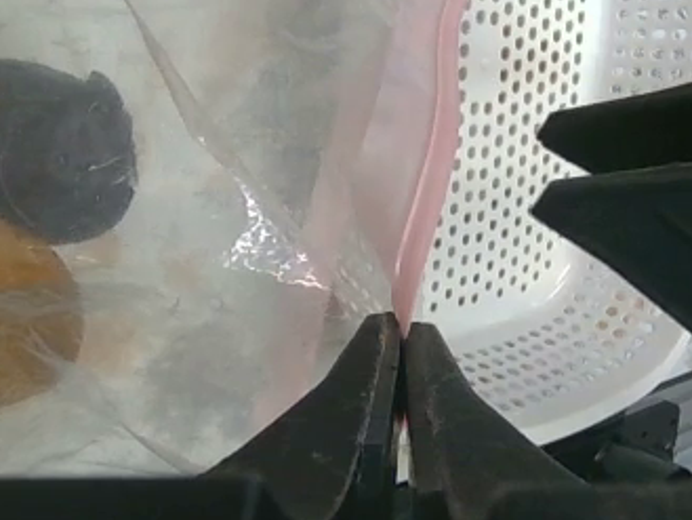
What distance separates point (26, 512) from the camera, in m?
0.034 m from the camera.
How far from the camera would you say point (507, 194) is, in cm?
It's roughly 46.8 cm from the lens.
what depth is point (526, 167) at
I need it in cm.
Looks like 47.4 cm.
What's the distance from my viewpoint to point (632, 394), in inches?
Point (632, 394) sits about 17.2 in away.
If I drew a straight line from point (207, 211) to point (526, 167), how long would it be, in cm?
The distance is about 20.4 cm.
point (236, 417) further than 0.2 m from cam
Yes.
